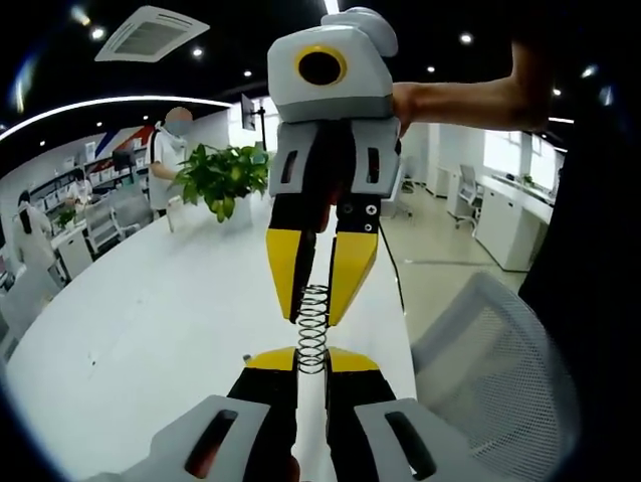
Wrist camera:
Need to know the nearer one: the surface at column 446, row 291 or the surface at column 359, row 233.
The surface at column 359, row 233
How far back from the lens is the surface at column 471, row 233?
248.1 cm
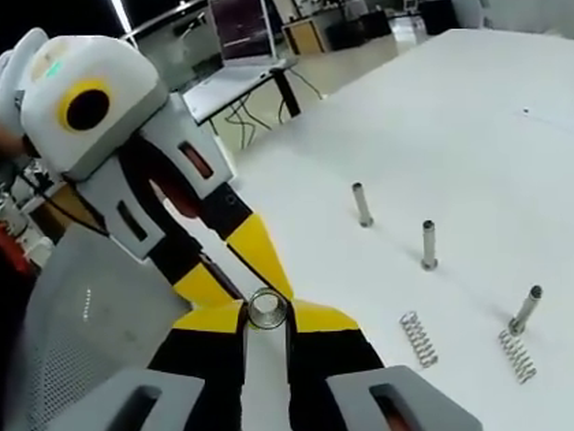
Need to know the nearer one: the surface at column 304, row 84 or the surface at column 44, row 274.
The surface at column 44, row 274
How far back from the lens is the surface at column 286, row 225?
39.5 cm
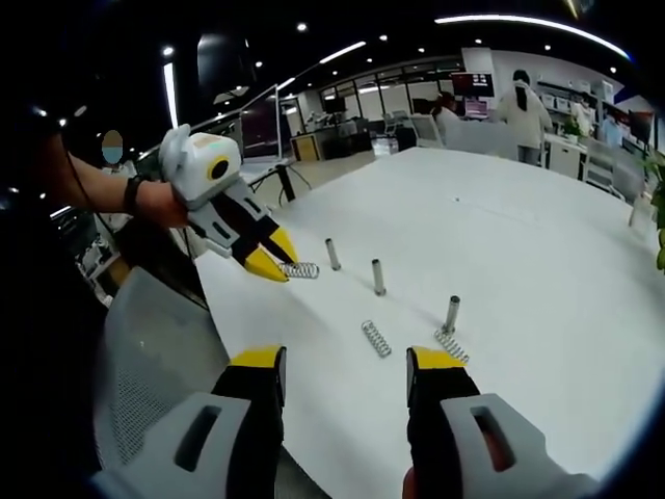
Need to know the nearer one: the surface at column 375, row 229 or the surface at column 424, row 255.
The surface at column 424, row 255
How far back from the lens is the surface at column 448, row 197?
51.5 cm
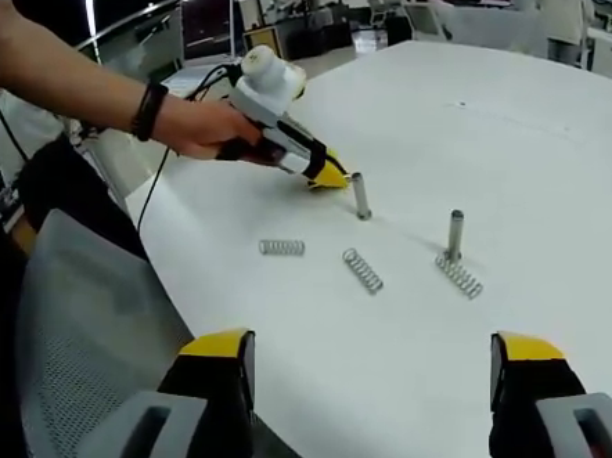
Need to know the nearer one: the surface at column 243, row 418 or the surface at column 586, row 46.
The surface at column 243, row 418
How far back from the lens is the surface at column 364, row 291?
26.4 cm
